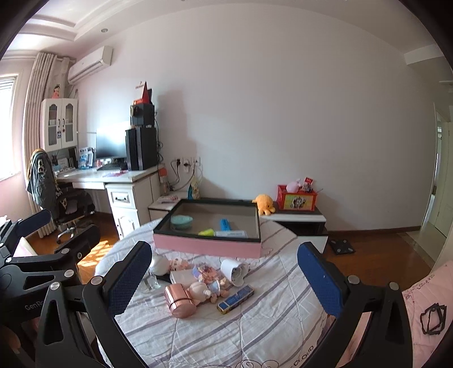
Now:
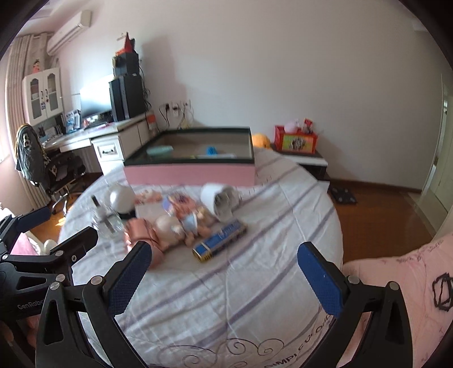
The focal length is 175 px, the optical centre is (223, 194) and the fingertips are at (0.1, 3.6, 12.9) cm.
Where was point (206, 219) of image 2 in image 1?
[226, 285]
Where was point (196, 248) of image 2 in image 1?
[219, 304]
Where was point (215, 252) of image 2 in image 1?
[233, 307]
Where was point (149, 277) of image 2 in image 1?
[186, 323]
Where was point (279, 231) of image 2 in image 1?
[276, 292]
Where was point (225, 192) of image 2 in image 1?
[239, 266]
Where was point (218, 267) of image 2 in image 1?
[234, 317]
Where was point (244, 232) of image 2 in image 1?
[252, 294]
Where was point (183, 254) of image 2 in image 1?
[209, 308]
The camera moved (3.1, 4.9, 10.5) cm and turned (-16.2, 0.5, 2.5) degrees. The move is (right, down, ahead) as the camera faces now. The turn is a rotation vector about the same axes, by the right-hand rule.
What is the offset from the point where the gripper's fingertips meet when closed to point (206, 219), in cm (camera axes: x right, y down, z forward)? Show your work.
Same point in image 1: (226, 285)
Lens distortion: noticeable, but triangulation still works here
Corrected for the turn = (226, 285) rotated by (16.2, -0.5, -2.5) degrees = (227, 229)
Parallax in x = 227 - 206 = 21 px
Pixels from centre = 227 - 223 = 4 px
Depth = (focal length * move right - pixels from centre * move ahead) / parallax = (175 * 3.1 - 4 * 10.5) / 21 = (542.5 - 42) / 21 = 500.5 / 21 = 23.8 cm
Right of the camera = (x - centre x) * depth / focal length = (206 - 223) * 23.8 / 175 = -2.3 cm
Down from the camera = (y - centre y) * depth / focal length = (219 - 194) * 23.8 / 175 = 3.4 cm
Offset = (right, down, depth) - fingertips = (-2.3, 3.4, 23.8) - (0.1, 3.6, 12.9) = (-2.4, -0.2, 10.9) cm
Between the fingers? no
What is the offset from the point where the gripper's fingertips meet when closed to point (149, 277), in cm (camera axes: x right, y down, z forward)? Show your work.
Same point in image 1: (186, 323)
Lens distortion: noticeable, but triangulation still works here
Corrected for the turn = (186, 323) rotated by (16.2, -0.5, -2.5) degrees = (194, 260)
Parallax in x = 194 - 149 = 45 px
Pixels from centre = 194 - 223 = -29 px
Depth = (focal length * move right - pixels from centre * move ahead) / parallax = (175 * 3.1 - (-29) * 10.5) / 45 = (542.5 - (-304.5)) / 45 = 847 / 45 = 18.8 cm
Right of the camera: about -9.3 cm
Down from the camera: about 10.5 cm
Offset = (right, down, depth) - fingertips = (-9.3, 10.5, 18.8) - (0.1, 3.6, 12.9) = (-9.4, 6.9, 5.9) cm
Between the fingers? no
